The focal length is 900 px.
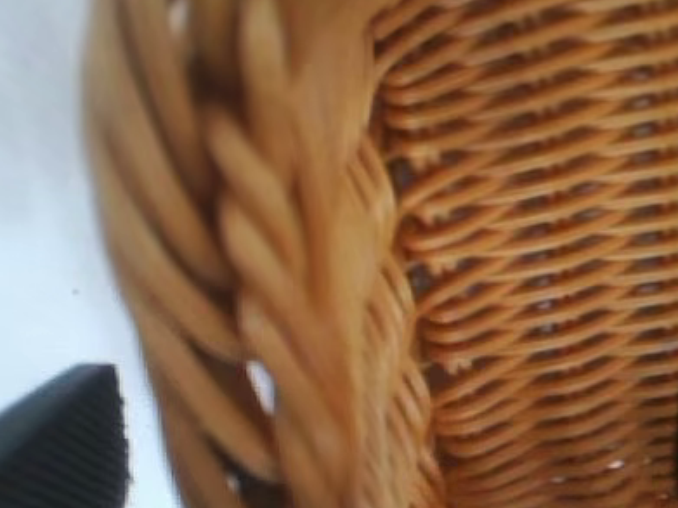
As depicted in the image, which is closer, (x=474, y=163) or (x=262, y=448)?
(x=262, y=448)

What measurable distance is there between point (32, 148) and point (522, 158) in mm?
83

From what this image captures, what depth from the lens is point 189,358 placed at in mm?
110

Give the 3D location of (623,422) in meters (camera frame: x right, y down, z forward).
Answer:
(0.060, 0.035, 0.185)

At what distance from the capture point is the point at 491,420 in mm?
176

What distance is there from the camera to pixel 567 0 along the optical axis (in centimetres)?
14.8

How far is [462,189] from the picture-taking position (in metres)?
0.157

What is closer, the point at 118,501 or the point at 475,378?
the point at 118,501

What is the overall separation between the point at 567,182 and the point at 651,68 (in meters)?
0.025

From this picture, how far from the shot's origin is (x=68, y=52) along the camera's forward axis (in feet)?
0.492

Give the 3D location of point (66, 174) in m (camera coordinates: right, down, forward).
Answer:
(-0.046, -0.014, 0.156)

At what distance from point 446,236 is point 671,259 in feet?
0.157

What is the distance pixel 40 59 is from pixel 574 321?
4.21 inches

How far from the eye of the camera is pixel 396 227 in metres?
0.157

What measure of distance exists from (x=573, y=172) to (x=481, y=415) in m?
0.051

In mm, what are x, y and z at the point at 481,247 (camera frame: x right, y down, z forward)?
(26, -1, 162)

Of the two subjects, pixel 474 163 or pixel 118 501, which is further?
pixel 474 163

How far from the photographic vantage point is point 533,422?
0.180 metres

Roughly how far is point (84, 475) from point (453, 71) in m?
0.085

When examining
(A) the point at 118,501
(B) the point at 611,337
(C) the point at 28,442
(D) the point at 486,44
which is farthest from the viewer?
(B) the point at 611,337

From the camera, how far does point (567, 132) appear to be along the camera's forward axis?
15.7 cm

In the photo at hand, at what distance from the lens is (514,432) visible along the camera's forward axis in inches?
7.05

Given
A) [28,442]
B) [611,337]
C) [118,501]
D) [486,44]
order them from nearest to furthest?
[28,442]
[118,501]
[486,44]
[611,337]
